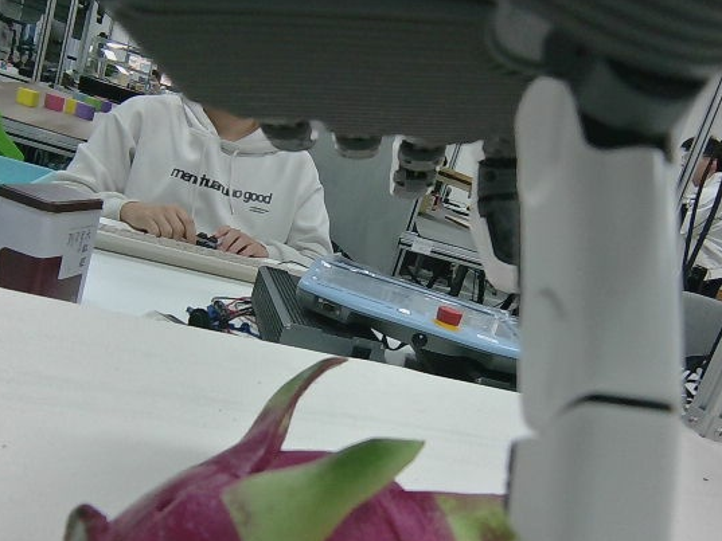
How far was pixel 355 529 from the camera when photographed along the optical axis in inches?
5.86

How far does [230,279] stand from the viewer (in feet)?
3.298

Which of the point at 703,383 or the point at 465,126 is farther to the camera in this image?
the point at 703,383

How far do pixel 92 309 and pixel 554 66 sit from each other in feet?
1.544

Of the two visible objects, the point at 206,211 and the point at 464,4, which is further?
the point at 206,211

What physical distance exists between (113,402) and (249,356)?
0.464 ft

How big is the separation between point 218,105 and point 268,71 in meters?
0.012

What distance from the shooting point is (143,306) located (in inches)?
30.00

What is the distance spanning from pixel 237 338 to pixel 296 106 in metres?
0.435

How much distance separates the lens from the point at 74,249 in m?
0.610

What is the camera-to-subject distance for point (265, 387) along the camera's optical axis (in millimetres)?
444

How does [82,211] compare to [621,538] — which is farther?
[82,211]

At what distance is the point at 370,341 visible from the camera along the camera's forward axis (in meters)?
0.692

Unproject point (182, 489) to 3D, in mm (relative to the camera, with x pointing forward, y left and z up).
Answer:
(156, 45, -55)

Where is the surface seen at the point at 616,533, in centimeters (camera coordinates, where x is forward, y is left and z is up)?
(6.5, -2.7, -2.8)

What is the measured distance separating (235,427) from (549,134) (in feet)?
1.104

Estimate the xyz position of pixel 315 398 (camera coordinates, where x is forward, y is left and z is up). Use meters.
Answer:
(0.451, 0.033, -0.093)

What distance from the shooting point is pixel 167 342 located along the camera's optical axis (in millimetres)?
467

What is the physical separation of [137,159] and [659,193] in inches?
54.45

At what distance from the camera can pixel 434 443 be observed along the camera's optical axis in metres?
0.436

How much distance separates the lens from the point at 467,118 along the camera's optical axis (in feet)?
0.330

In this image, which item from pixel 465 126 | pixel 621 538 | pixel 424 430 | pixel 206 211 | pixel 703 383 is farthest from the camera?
pixel 206 211

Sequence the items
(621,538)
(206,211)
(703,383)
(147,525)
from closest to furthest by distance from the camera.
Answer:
(621,538) < (147,525) < (703,383) < (206,211)
